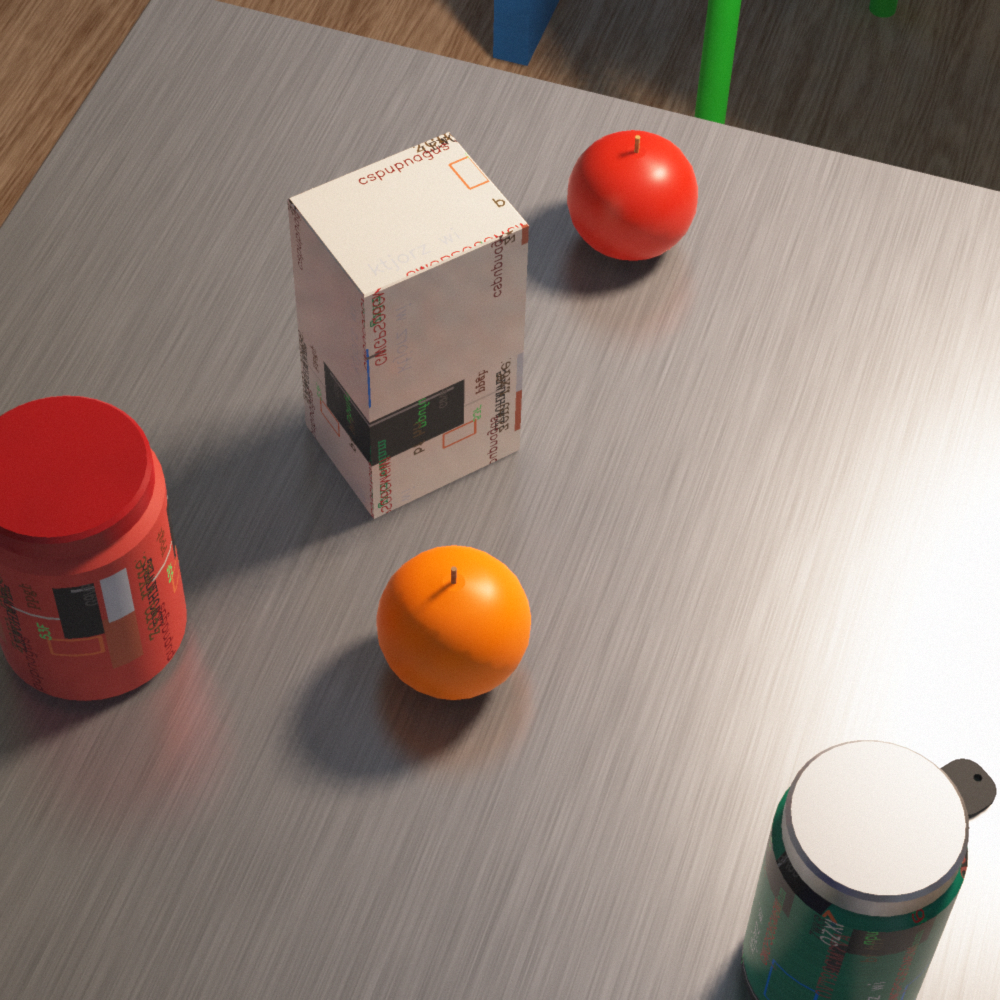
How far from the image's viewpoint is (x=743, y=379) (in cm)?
112.0

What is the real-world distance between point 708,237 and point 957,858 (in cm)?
46.5

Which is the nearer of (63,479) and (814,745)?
(63,479)

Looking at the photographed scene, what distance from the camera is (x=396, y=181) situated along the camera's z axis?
97.6cm

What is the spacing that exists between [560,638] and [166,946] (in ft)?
0.756

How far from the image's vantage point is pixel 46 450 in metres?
0.928

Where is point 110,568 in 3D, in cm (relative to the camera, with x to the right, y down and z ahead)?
(-16.3, 2.9, 92.1)

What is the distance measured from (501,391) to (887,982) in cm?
34.1

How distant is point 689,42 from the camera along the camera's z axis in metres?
2.257

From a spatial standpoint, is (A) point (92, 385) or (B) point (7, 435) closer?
(B) point (7, 435)

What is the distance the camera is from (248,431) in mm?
1094

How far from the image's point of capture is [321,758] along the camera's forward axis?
0.983m

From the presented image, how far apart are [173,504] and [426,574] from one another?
163 millimetres

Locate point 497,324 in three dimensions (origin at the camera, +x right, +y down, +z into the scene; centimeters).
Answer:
(-0.1, -8.0, 100.3)

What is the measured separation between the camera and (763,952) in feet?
2.872

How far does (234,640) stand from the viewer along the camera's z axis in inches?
40.13

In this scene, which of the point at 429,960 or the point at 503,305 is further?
the point at 503,305

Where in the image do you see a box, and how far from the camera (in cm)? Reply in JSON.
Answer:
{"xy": [410, 321], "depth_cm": 96.5}
